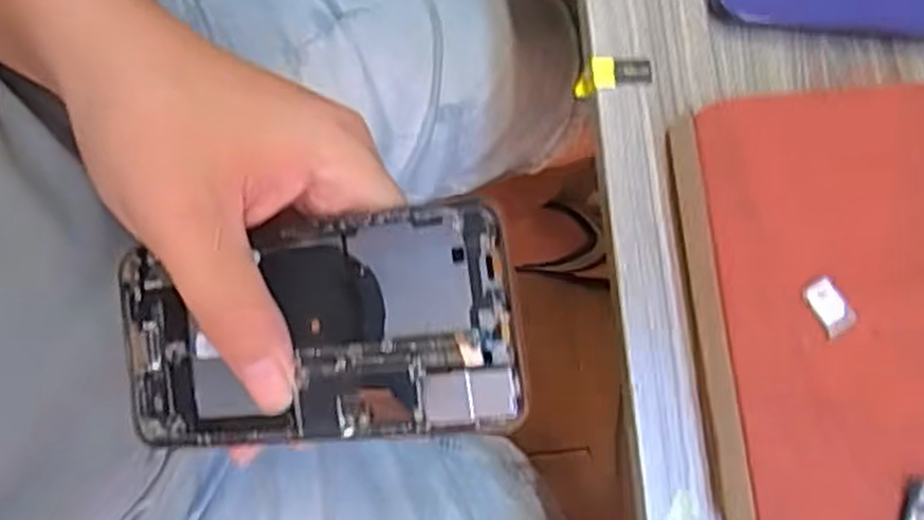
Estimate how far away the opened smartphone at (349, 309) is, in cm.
26.5
